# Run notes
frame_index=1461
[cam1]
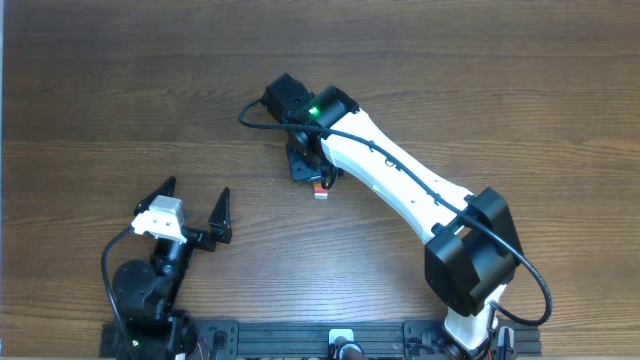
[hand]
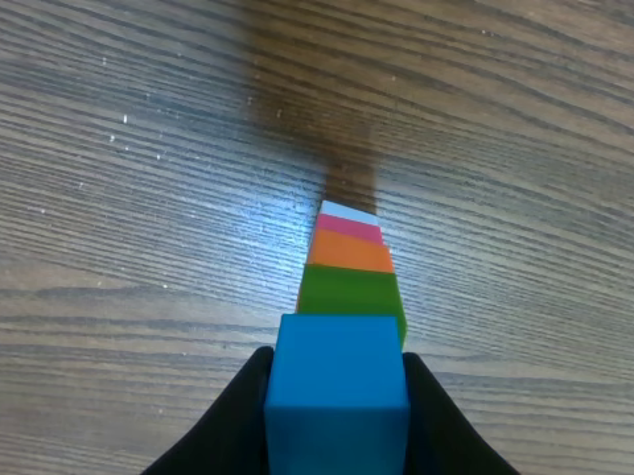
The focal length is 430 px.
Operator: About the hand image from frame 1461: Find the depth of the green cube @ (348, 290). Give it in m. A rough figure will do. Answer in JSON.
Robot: {"estimate_m": 0.11}
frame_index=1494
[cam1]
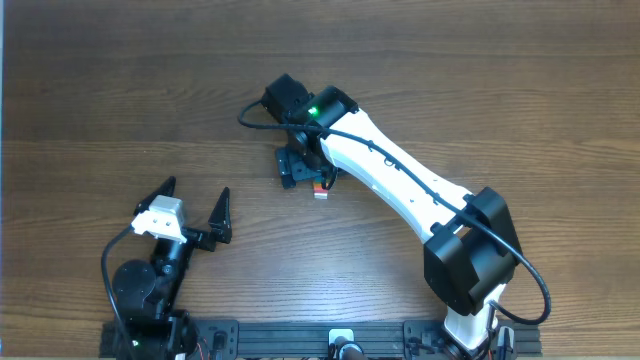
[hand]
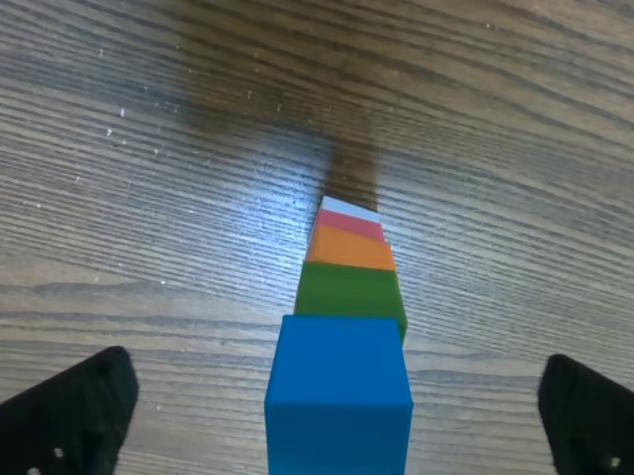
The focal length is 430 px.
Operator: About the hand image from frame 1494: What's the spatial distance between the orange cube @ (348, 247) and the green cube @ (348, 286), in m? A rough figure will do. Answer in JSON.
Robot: {"estimate_m": 0.02}
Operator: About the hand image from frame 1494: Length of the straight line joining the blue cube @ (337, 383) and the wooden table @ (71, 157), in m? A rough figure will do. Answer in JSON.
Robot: {"estimate_m": 0.17}
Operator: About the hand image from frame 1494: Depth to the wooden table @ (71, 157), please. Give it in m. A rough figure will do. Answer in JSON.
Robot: {"estimate_m": 0.19}
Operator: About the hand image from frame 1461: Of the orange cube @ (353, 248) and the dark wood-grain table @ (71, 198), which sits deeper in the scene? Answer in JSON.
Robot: {"estimate": "dark wood-grain table"}
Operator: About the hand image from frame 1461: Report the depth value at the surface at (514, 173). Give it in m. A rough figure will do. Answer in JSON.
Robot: {"estimate_m": 0.19}
